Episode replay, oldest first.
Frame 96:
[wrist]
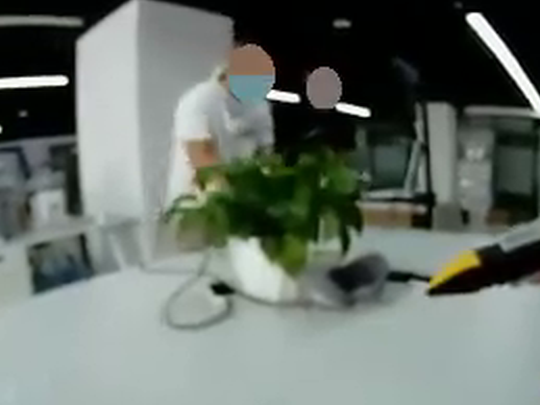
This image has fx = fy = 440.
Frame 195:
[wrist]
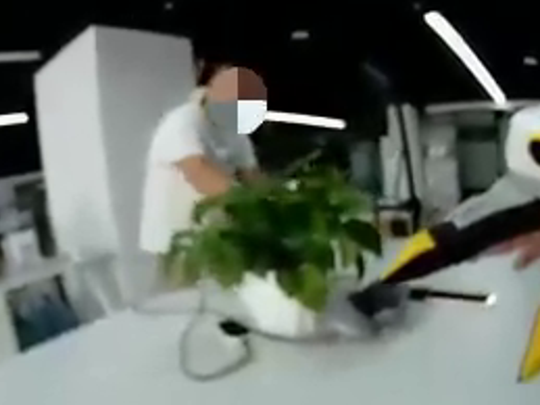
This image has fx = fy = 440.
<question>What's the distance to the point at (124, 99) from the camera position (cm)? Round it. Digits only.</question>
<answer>305</answer>
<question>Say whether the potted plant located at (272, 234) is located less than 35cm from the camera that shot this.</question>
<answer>No.</answer>
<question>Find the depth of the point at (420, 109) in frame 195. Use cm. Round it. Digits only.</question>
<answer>466</answer>
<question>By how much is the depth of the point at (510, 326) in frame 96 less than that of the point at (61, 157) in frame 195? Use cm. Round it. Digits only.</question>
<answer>263</answer>
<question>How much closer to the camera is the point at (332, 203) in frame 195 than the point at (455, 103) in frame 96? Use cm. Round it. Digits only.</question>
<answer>374</answer>
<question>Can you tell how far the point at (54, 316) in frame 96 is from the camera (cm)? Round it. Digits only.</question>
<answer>85</answer>
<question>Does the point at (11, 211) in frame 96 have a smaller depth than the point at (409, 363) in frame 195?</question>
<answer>No.</answer>
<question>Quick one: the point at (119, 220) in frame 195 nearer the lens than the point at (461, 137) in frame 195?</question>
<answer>Yes.</answer>
